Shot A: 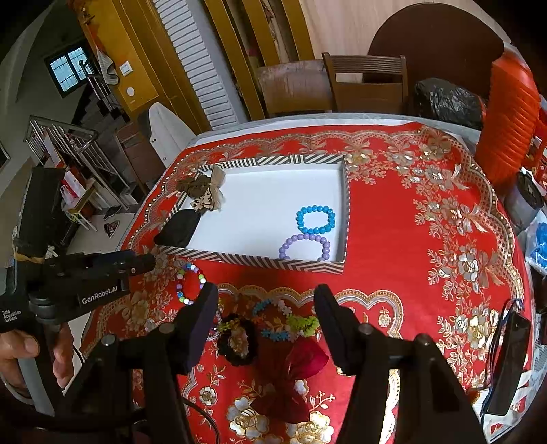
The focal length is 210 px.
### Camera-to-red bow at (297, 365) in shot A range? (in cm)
19.7

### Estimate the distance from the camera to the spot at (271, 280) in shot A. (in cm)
29.4

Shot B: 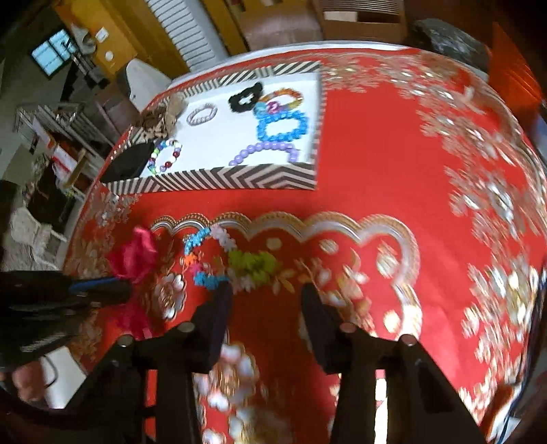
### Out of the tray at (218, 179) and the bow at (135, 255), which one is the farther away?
tray

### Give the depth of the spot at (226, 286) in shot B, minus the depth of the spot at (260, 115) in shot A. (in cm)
-96.0

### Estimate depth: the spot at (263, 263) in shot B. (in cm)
16.0

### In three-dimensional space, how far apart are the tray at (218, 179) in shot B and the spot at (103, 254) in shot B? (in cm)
22.1

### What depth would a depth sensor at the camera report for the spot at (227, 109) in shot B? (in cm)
28.5

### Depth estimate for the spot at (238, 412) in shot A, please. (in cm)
19.1

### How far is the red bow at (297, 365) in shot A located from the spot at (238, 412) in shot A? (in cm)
10.5

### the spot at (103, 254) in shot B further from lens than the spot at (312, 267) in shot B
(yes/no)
yes

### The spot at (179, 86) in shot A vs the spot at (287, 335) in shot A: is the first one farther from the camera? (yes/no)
yes

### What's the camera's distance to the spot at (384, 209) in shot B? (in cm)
15.3

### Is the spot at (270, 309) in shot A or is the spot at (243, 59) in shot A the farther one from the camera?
spot at (243, 59) in shot A

